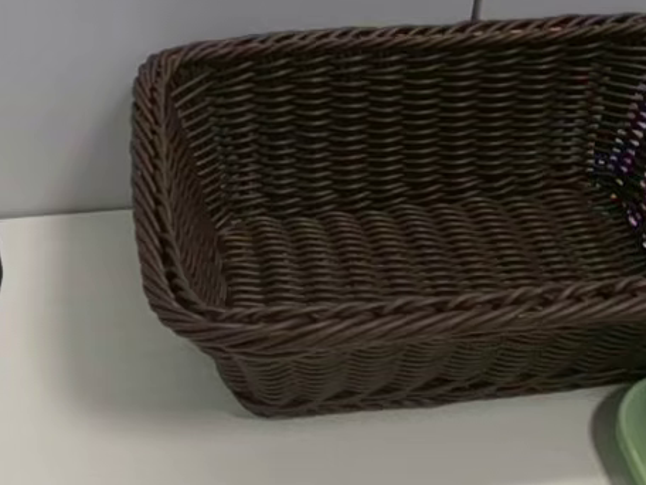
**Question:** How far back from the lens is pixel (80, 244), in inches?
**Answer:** 20.1 inches.

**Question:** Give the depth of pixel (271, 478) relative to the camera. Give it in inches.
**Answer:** 15.6 inches.

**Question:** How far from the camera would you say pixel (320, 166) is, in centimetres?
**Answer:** 50.5 centimetres.

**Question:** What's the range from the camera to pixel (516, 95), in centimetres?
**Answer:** 49.9 centimetres.

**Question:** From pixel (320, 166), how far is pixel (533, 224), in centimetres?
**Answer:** 12.2 centimetres.

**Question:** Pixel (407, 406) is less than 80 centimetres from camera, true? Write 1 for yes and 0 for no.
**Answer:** 1

